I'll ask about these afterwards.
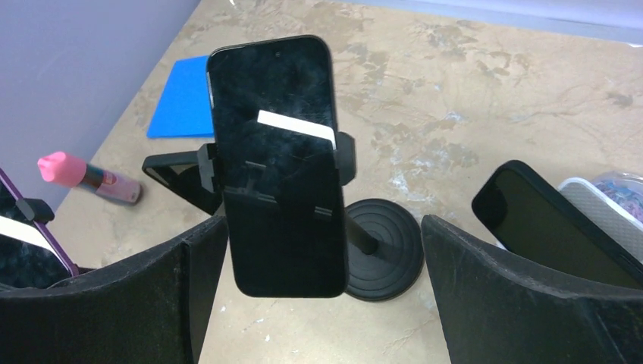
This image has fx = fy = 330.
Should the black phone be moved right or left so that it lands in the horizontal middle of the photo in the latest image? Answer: left
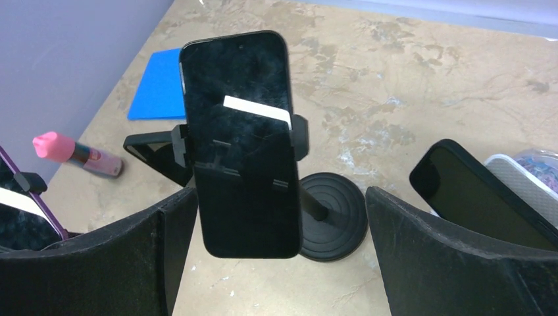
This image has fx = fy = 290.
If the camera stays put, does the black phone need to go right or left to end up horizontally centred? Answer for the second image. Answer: left
